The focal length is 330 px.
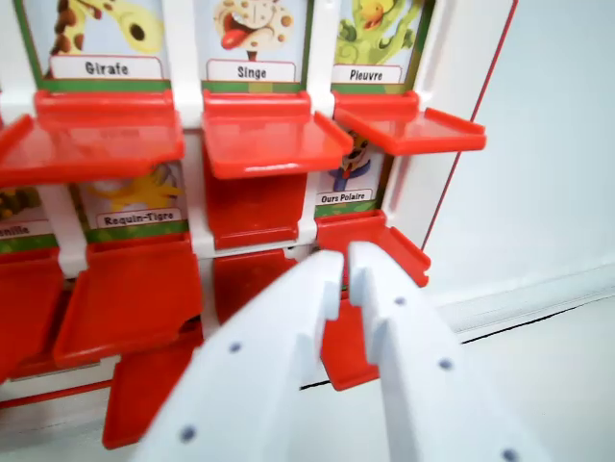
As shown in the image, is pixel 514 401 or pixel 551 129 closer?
pixel 551 129

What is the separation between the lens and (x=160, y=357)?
0.11m

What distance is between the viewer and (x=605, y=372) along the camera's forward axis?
19.8 cm

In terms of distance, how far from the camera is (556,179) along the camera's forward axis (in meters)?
0.16

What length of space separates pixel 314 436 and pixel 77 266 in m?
0.12

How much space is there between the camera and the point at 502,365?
0.612 ft

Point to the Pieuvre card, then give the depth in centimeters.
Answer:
(377,43), 8.7 centimeters

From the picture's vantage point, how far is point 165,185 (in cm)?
9.0

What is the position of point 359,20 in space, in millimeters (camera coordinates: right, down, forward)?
(13, -49, 83)

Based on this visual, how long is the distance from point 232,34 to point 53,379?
11.7 centimetres

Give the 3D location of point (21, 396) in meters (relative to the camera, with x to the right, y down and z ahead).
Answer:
(-0.092, 0.057, 0.105)

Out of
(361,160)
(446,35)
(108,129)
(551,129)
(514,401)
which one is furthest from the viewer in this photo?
(514,401)

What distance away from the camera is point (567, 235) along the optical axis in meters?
0.19

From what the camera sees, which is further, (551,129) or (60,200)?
(551,129)

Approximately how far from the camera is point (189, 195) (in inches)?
3.50

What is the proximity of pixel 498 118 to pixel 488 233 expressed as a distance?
57 millimetres

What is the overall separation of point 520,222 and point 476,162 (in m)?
0.05

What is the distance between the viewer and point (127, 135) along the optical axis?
0.192ft
